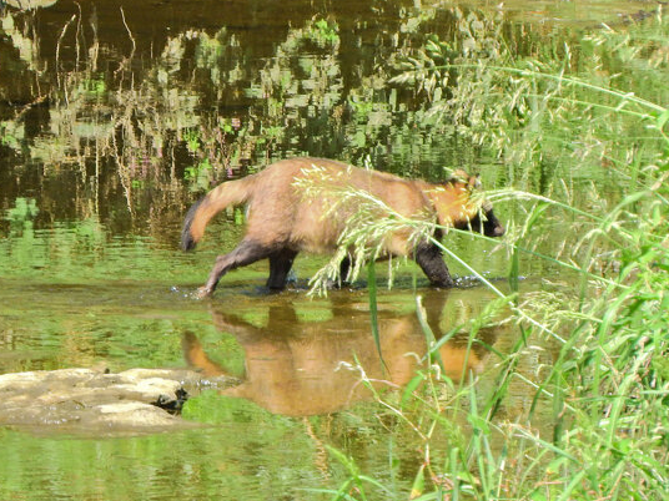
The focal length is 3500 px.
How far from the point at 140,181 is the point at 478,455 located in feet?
41.8

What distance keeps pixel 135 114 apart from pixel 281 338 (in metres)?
8.69

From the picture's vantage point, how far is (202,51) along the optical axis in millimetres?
28578

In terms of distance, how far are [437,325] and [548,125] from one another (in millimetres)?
1887

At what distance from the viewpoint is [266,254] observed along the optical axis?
675 inches

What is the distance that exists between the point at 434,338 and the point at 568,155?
4.03m

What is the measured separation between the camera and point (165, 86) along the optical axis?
26.0 meters

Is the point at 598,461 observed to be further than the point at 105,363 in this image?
No

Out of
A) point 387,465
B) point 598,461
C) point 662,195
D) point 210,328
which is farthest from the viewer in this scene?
point 210,328

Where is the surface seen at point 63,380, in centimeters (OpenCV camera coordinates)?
(-105, 50, 1352)

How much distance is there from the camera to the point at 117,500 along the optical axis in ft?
37.8

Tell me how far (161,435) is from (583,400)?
430 centimetres

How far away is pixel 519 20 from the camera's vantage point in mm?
31439

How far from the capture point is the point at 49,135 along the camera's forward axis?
23.1 meters

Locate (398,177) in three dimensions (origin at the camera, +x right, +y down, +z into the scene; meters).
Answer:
(0.34, -0.38, 18.29)

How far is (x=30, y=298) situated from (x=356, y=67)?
453 inches

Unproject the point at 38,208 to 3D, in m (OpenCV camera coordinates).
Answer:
(-1.66, -0.23, 19.62)

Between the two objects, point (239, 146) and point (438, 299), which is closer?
point (438, 299)

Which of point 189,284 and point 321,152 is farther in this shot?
point 321,152

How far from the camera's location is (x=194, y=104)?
979 inches

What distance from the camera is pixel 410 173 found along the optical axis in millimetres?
21053

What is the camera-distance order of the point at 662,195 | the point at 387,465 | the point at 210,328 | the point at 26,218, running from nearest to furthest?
1. the point at 662,195
2. the point at 387,465
3. the point at 210,328
4. the point at 26,218

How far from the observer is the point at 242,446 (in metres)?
12.8
